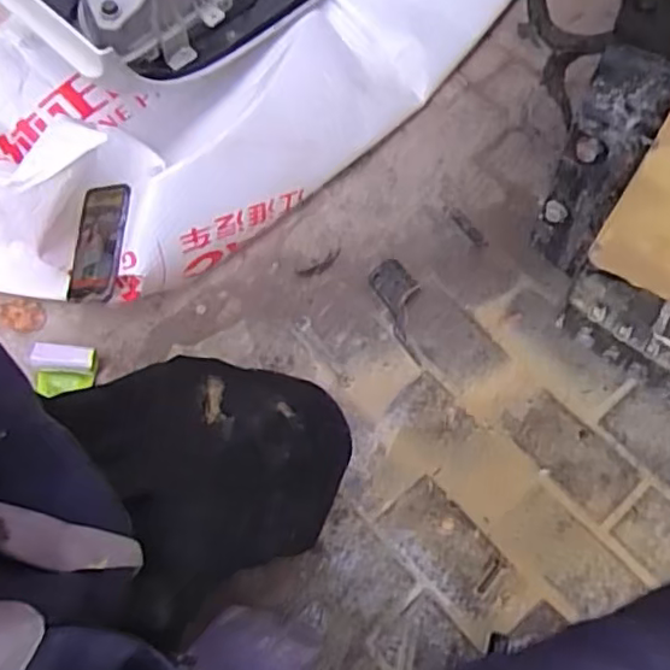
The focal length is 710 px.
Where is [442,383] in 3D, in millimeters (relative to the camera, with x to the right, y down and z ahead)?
(146, 66, 962)

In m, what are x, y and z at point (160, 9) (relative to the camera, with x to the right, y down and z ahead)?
(-0.234, -0.439, 0.954)

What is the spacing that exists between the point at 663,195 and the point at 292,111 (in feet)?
2.425

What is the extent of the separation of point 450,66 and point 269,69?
0.995 feet

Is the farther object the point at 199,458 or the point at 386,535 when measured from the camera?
the point at 386,535

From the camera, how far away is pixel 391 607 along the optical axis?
0.849 m

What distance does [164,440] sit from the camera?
1.975 feet

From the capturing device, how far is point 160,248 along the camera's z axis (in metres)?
0.922

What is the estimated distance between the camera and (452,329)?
99.3 centimetres

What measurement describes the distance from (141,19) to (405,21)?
451mm

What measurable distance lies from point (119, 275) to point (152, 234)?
2.75 inches

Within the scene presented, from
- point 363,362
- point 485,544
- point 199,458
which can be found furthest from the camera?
point 363,362

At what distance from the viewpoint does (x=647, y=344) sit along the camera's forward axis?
486 millimetres

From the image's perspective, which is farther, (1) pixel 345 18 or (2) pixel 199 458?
(1) pixel 345 18

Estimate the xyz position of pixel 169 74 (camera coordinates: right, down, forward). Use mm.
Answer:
(-225, -355, 964)

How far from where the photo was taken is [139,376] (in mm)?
672

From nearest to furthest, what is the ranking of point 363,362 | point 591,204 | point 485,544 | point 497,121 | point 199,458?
point 591,204, point 199,458, point 485,544, point 363,362, point 497,121

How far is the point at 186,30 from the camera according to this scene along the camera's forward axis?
99.6cm

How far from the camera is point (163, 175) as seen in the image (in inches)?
36.88

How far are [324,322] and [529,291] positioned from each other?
29.7cm

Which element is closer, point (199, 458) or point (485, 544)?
point (199, 458)

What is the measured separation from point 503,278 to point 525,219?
0.341 feet

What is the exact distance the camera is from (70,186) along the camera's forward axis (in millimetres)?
886
